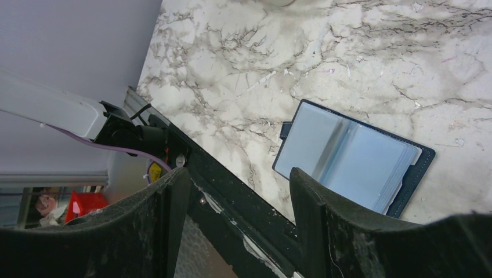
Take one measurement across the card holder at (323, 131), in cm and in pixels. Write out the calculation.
True size ≈ 15.8 cm
Edges: (280, 132), (416, 185)
Size in pixels = sqrt((416 - 280)^2 + (185 - 132)^2) = 146 px
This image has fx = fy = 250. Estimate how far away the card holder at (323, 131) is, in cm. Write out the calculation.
Distance from the camera = focal length * true size / size in pixels = 250 * 15.8 / 146 = 27.1 cm
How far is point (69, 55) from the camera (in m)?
0.618
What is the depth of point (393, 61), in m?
0.259
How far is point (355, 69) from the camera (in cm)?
28.6
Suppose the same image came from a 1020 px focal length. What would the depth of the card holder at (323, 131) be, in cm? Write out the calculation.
Distance from the camera = focal length * true size / size in pixels = 1020 * 15.8 / 146 = 110.4 cm
